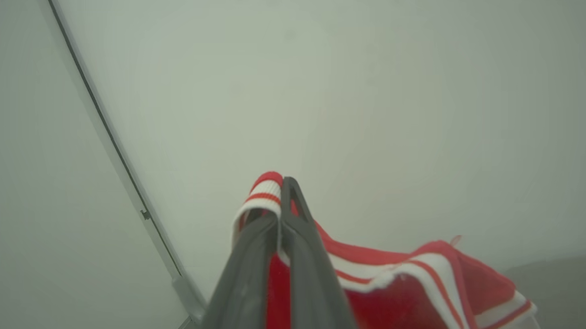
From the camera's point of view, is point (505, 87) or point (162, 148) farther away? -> point (162, 148)
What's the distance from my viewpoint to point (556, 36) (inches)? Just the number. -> 12.5
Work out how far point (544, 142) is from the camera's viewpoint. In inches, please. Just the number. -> 14.7
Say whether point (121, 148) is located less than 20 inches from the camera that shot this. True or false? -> false
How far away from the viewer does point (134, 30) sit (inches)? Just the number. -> 22.6
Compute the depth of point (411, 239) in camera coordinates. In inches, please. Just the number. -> 20.7
